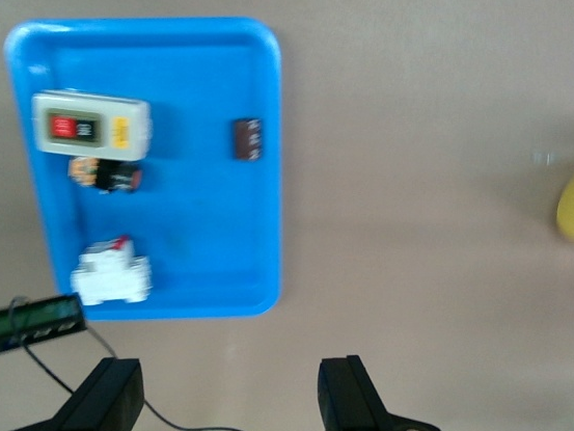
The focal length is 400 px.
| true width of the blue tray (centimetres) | 26.3 |
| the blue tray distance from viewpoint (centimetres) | 47.7 |
